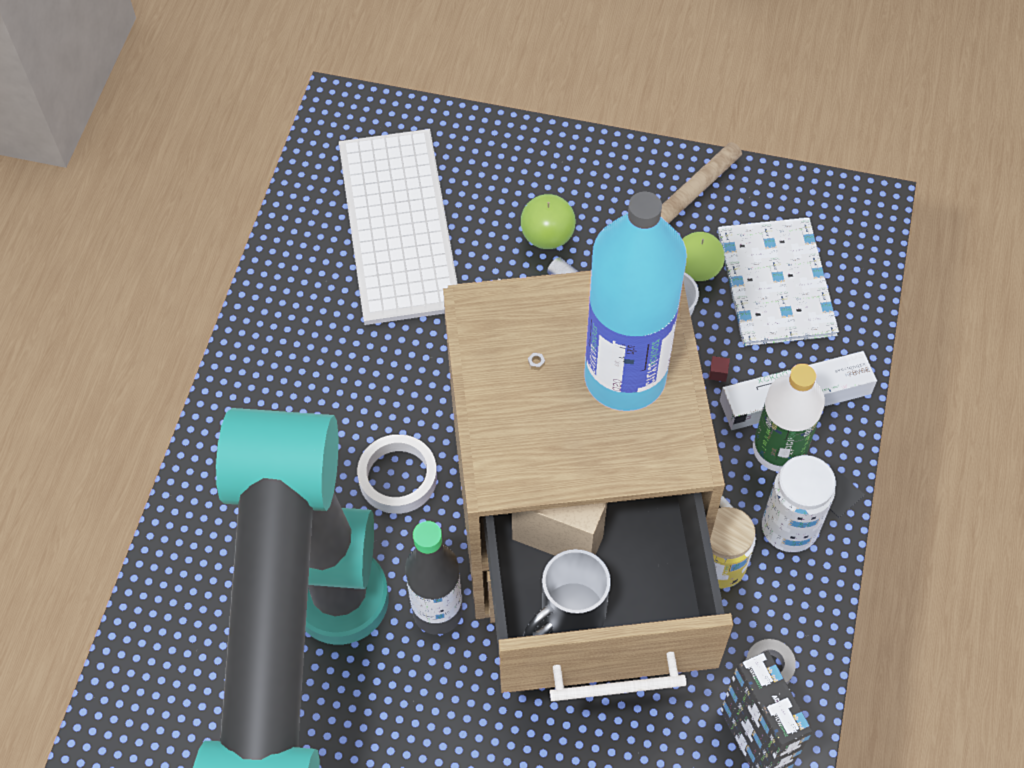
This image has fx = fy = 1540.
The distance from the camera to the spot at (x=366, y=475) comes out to 1.92 m.
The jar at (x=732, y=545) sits 1.78 m from the camera.
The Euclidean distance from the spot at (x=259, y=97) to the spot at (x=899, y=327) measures 1.43 m.
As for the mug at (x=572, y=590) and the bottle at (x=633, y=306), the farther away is the mug.
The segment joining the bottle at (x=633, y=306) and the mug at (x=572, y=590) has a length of 0.38 m.
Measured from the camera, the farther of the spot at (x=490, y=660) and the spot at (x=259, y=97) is the spot at (x=259, y=97).
